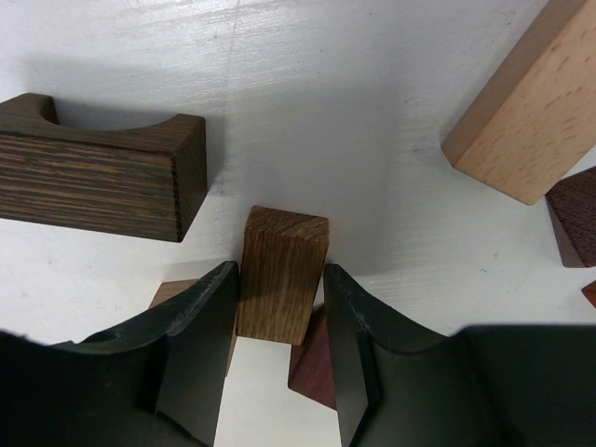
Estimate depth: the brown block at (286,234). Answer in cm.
12.6cm.

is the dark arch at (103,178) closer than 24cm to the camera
Yep.

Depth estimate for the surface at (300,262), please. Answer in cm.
13.1cm.

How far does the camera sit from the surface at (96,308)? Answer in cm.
17.8cm.

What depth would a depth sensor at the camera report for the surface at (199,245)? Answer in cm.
14.9cm.

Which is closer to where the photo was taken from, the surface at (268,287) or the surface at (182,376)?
The surface at (182,376).

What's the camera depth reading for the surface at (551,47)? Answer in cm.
8.6cm.

